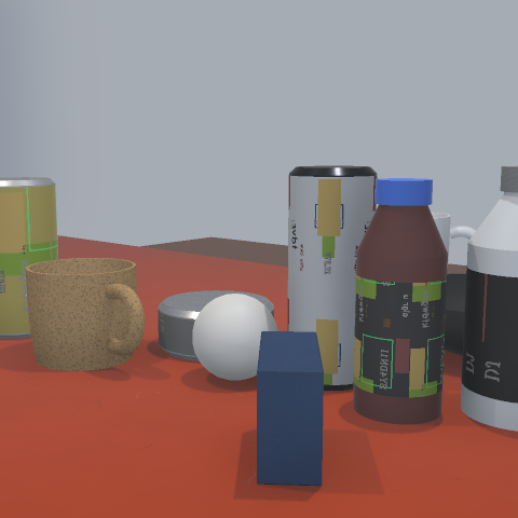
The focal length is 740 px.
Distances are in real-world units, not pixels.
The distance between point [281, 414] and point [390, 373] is 97 mm.
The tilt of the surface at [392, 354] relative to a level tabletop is 90 deg.
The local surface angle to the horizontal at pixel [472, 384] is 90 deg.
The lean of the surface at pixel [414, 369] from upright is 0 deg.
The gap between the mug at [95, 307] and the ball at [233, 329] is 30 mm.
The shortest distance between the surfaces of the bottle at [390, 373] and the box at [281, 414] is 34 mm.
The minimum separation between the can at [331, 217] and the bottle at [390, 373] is 11 mm.
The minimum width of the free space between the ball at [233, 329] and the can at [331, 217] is 6 mm.
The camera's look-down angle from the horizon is 9 deg.
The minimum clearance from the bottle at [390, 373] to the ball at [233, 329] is 55 mm.
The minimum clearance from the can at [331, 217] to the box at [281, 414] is 59 mm.
